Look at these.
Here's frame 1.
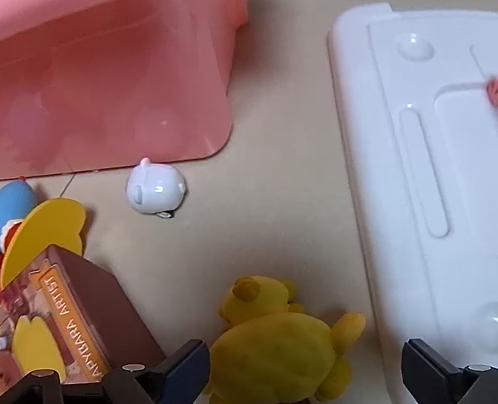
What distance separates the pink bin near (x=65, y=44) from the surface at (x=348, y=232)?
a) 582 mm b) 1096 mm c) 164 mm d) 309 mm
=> c
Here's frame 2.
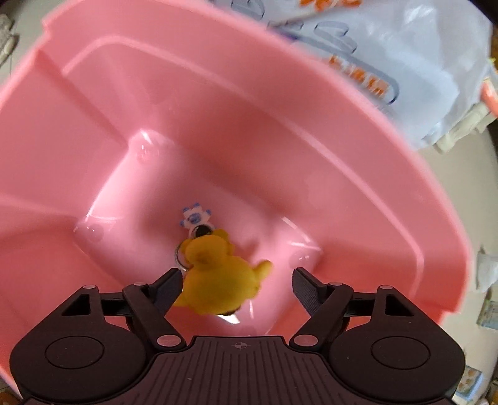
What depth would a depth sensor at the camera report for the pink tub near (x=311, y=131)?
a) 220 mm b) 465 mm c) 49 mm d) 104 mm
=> d
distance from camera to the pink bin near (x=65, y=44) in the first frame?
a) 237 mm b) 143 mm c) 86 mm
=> b
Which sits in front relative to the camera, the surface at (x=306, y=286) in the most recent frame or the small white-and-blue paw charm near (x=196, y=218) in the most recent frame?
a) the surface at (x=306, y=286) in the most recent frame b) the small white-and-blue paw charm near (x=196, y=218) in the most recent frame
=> a
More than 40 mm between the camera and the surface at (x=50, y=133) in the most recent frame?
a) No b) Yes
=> b
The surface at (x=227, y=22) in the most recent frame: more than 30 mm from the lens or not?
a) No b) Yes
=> b
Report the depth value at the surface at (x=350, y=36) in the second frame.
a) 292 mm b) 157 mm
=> b
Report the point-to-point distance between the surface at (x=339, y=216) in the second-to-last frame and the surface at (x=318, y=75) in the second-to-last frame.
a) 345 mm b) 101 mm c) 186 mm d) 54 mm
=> b
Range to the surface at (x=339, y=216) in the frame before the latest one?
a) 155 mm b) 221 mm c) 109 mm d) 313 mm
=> b
